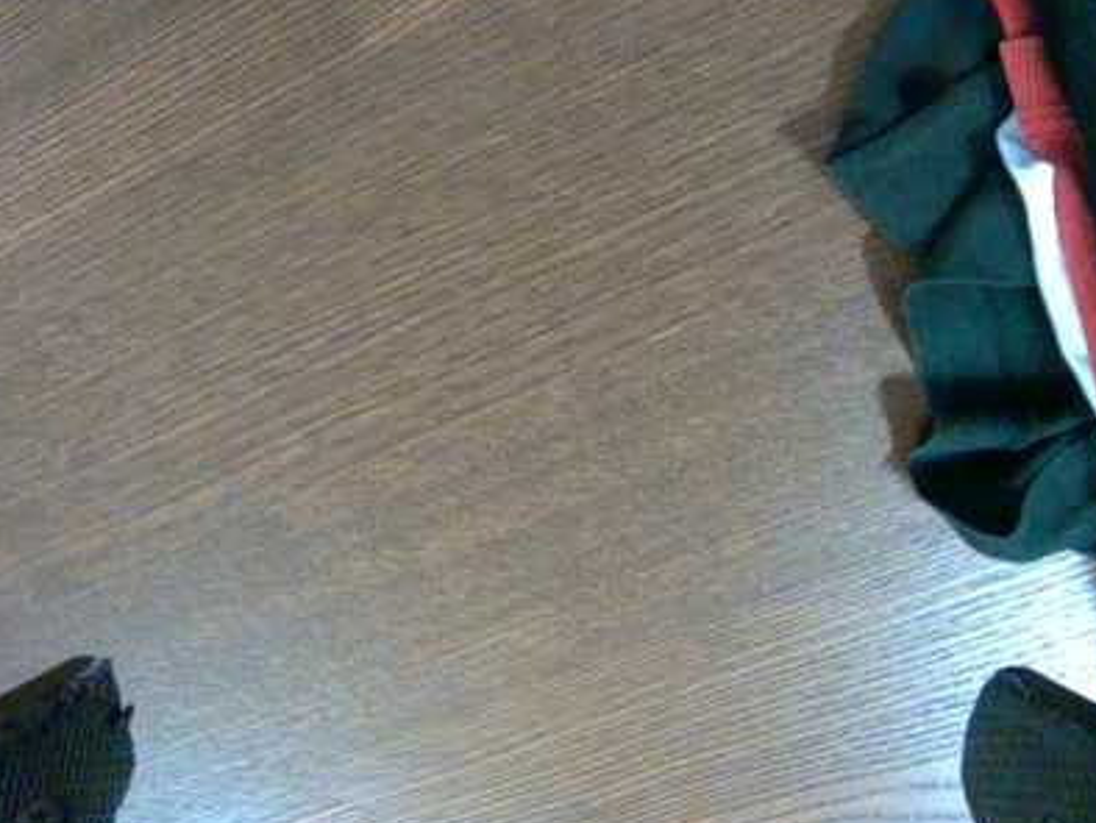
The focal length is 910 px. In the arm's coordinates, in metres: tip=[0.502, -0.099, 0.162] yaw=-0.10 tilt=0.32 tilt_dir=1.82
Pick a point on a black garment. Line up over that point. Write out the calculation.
Black garment: pixel (1013, 471)
Going straight down, the gripper lands at: (615, 428)
Gap right in the image ≈ 0.106 m
Gap up in the image ≈ -0.006 m
Image right, in the arm's axes = (cos(yaw), sin(yaw)) = (cos(-0.10), sin(-0.10)) = (0.995, -0.100)
Image up, in the arm's axes = (-sin(yaw), cos(yaw)) = (0.100, 0.995)
Move = gap right × image right + gap up × image up = 0.106 × (0.995, -0.100) + (-0.006) × (0.100, 0.995) = (0.105, -0.017) m
Target = tip + move = (0.502, -0.099) + (0.105, -0.017) = (0.607, -0.116) m
Distance to move = √(0.105² + (-0.017)²) = 0.106 m
Lined up before the move (within 0.02 m)? 0.106 ≥ 0.02, so no
